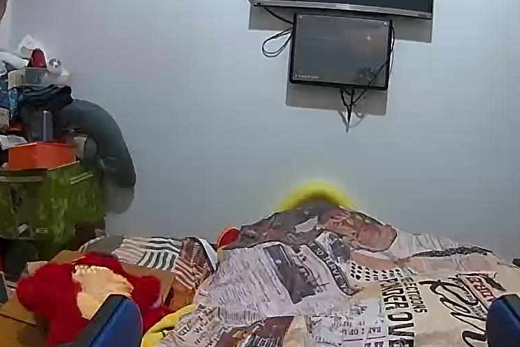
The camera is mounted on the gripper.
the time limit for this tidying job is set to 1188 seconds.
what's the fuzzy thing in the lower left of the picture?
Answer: it's a red plush toy with a pale tan patch.
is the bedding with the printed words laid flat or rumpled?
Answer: it's rumpled, with folds and bumps in it.
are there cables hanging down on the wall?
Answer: yes, there are.
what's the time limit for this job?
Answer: the time limit is 1188 seconds.
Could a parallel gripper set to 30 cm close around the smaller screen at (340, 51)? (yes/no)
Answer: No
